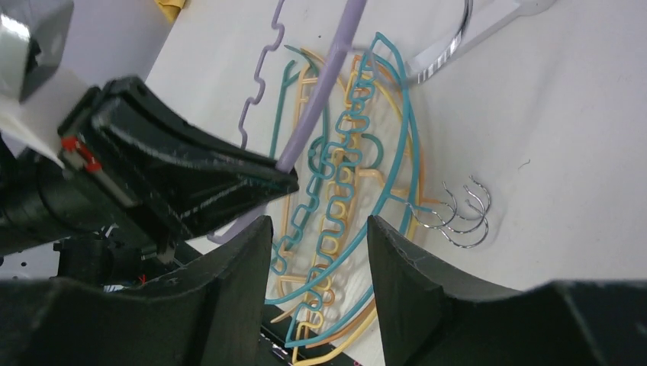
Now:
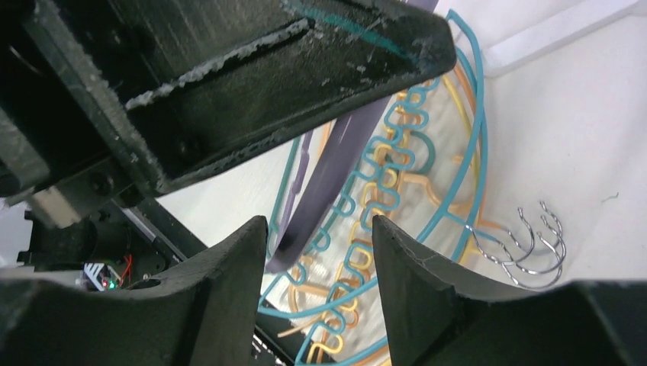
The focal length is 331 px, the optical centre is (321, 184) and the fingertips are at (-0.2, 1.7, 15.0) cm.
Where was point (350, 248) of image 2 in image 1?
[320, 237]
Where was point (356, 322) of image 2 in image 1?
[333, 300]
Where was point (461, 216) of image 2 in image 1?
[403, 197]
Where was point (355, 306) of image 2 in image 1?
[330, 285]
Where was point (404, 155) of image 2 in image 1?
[353, 153]
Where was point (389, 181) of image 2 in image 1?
[345, 177]
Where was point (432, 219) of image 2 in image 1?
[378, 201]
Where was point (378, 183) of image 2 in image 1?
[336, 180]
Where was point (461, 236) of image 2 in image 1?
[404, 213]
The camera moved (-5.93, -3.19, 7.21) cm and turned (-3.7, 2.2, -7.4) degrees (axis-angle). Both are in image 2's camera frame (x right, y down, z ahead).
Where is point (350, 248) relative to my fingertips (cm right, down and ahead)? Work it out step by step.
Same point in image 1: (320, 237)
Lens distortion: small
Corrected for the turn = (320, 237) rotated by (3.7, -2.2, 7.4) degrees = (302, 214)
Parallax in x = 302 - 350 = -48 px
Pixels from centre = 302 - 321 = -19 px
Depth = (focal length * move right - pixels from centre * move ahead) / parallax = (331 * (-5.93) - (-19) * 7.21) / (-48) = (-1962.83 - (-136.99)) / (-48) = -1825.84 / (-48) = 38.0 cm
Right of the camera = (x - centre x) * depth / focal length = (350 - 321) * 38.0 / 331 = 3.3 cm
Down from the camera = (y - centre y) * depth / focal length = (248 - 184) * 38.0 / 331 = 7.3 cm
Offset = (right, down, depth) - fingertips = (3.3, 7.3, 38.0) - (-0.2, 1.7, 15.0) = (3.5, 5.6, 23.0) cm
Would closing now pinch that exact spot? no
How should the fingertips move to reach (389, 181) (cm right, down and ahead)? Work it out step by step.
Same point in image 1: (345, 177)
Lens distortion: small
Corrected for the turn = (345, 177) rotated by (3.7, -2.2, 7.4) degrees = (334, 158)
Parallax in x = 334 - 389 = -55 px
Pixels from centre = 334 - 321 = 13 px
Depth = (focal length * move right - pixels from centre * move ahead) / parallax = (331 * (-5.93) - 13 * 7.21) / (-55) = (-1962.83 - 93.73) / (-55) = -2056.56 / (-55) = 37.4 cm
Right of the camera = (x - centre x) * depth / focal length = (389 - 321) * 37.4 / 331 = 7.7 cm
Down from the camera = (y - centre y) * depth / focal length = (181 - 184) * 37.4 / 331 = -0.3 cm
Offset = (right, down, depth) - fingertips = (7.7, -0.3, 37.4) - (-0.2, 1.7, 15.0) = (7.9, -2.0, 22.4) cm
Would closing now pinch that exact spot? no
